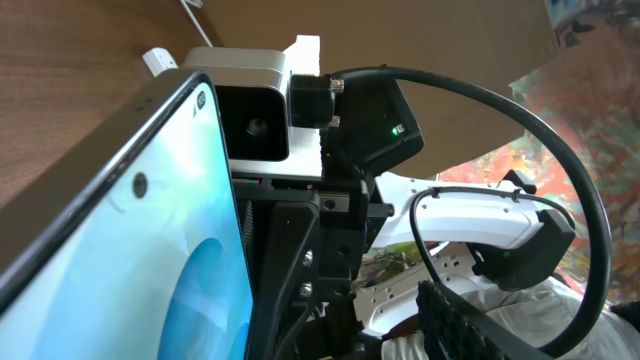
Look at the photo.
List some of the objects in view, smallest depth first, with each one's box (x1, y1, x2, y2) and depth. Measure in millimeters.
- white plug: [143, 47, 178, 77]; 543 mm
- cardboard sheet: [203, 0, 557, 178]; 818 mm
- colorful abstract painting: [441, 1, 640, 303]; 2160 mm

